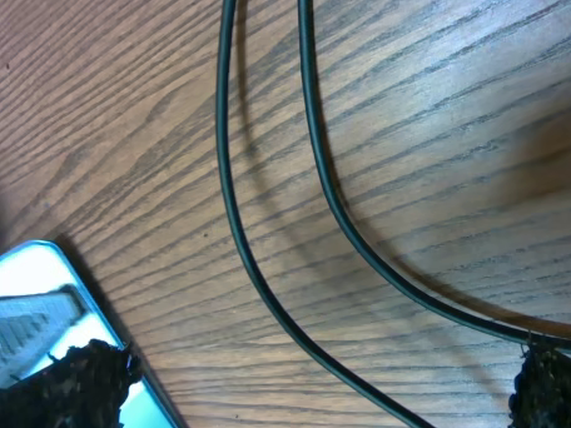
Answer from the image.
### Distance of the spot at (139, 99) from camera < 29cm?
yes

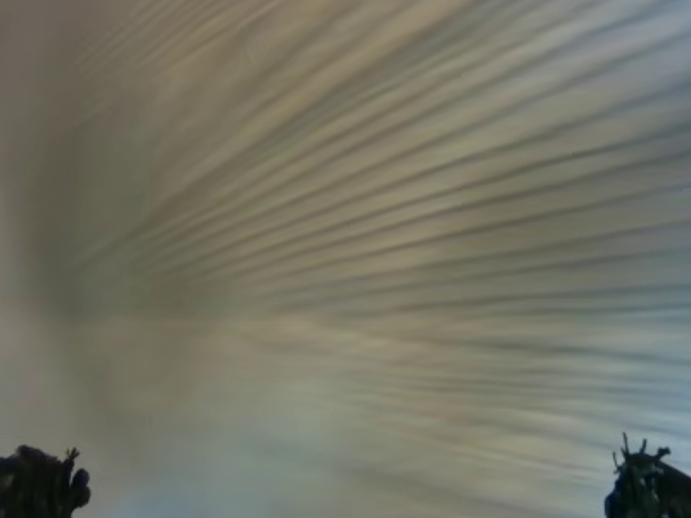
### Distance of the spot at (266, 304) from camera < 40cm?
yes

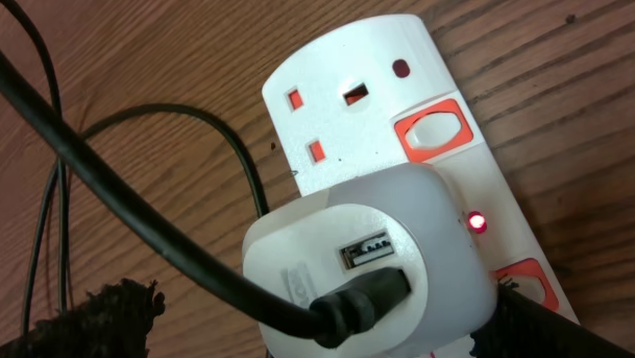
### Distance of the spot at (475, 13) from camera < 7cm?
no

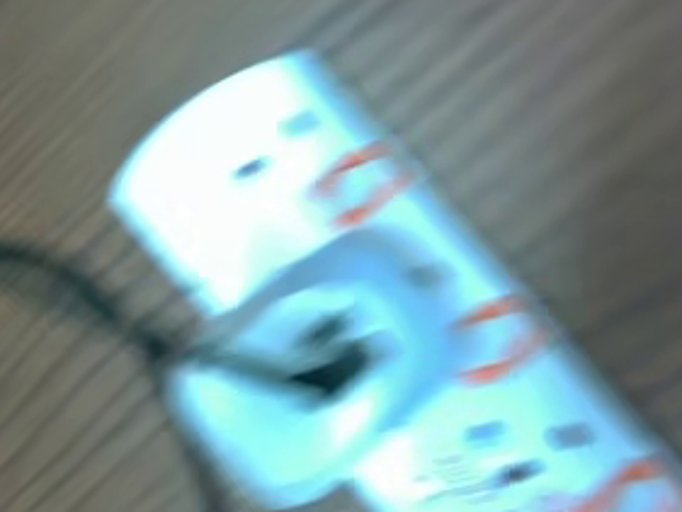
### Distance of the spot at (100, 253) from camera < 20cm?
no

